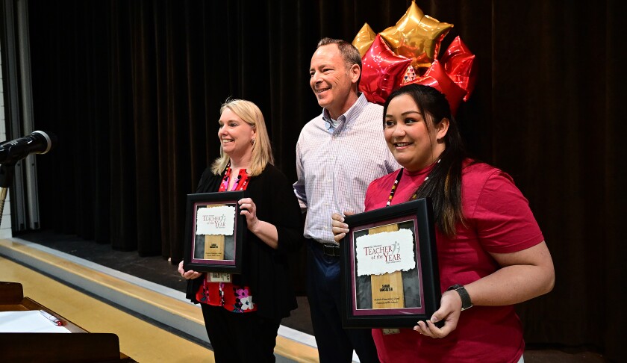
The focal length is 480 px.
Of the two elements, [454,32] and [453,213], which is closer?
[453,213]

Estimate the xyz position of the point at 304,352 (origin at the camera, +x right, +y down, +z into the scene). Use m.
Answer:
(-0.04, 0.80, 2.28)

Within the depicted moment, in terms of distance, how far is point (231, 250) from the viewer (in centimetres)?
151

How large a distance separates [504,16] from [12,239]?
5804 millimetres

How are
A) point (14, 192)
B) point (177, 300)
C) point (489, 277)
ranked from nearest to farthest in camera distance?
point (489, 277), point (177, 300), point (14, 192)

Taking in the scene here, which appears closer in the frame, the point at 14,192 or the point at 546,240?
the point at 546,240

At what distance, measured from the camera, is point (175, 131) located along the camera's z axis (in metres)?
4.27

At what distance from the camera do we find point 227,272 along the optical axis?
1.51 m

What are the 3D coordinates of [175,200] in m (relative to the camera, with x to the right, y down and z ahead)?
(-1.21, 0.17, 4.26)

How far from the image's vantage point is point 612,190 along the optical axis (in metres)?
2.01

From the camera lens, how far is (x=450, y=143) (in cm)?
101

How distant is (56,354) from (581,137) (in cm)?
216

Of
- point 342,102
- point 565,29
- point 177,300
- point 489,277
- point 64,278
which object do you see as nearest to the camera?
point 489,277

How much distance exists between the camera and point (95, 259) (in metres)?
4.60

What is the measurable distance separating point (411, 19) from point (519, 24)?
0.49 metres

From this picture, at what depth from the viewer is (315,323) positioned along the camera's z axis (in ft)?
5.20

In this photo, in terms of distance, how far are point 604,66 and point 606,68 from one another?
0.25 ft

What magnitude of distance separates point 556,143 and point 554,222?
36cm

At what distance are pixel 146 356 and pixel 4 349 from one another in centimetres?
181

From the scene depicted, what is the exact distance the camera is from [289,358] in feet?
7.39

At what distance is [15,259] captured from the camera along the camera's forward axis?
500 centimetres

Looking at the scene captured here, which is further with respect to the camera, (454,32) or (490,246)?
(454,32)

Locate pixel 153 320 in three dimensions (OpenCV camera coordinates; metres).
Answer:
(-1.01, 0.88, 3.06)
